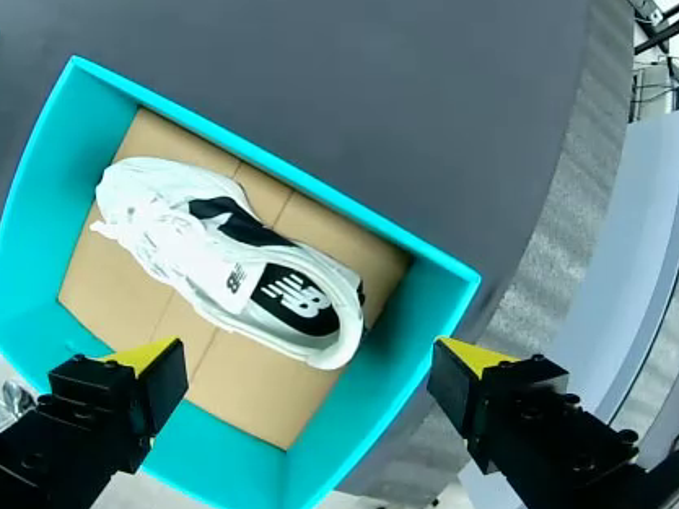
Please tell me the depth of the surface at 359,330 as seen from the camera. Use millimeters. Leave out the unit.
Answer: 256
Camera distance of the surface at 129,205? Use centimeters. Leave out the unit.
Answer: 26.5
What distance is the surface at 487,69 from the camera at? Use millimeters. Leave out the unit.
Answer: 352
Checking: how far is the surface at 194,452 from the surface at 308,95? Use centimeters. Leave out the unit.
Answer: 40.1
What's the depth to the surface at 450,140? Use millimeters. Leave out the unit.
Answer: 359
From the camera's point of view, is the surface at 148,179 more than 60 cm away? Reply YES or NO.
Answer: NO.
